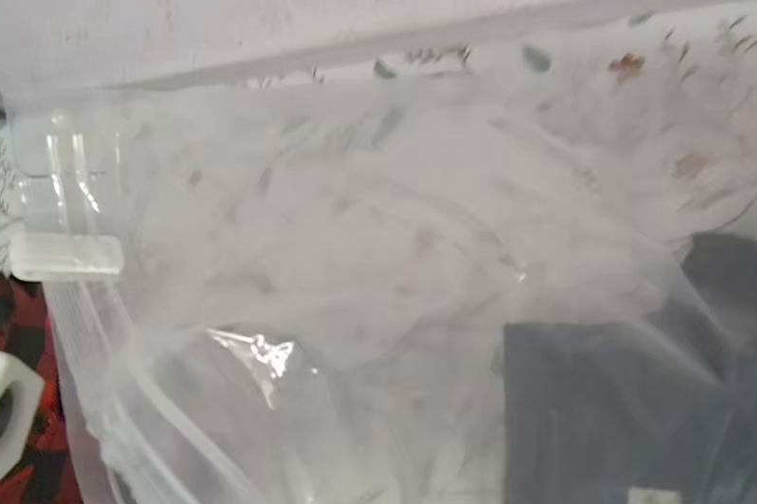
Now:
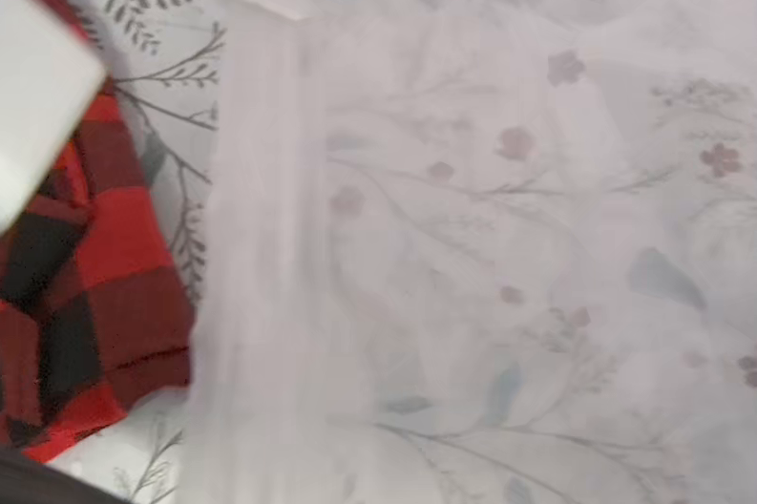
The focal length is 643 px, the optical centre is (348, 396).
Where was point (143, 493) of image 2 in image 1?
out of view
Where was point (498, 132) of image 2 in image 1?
[390, 295]
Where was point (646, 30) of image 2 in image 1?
[473, 194]
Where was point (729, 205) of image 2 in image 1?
[548, 299]
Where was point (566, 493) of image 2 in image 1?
out of view
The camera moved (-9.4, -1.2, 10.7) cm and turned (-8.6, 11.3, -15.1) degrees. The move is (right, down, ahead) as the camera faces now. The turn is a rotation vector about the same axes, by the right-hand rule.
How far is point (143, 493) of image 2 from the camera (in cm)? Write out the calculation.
Match in image 1: out of view, so can't triangulate
Estimated depth ≈ 26.1 cm
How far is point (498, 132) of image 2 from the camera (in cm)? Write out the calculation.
Match in image 1: (390, 295)
Lens distortion: small, but non-square pixels can throw off triangulation
Estimated depth ≈ 27.7 cm
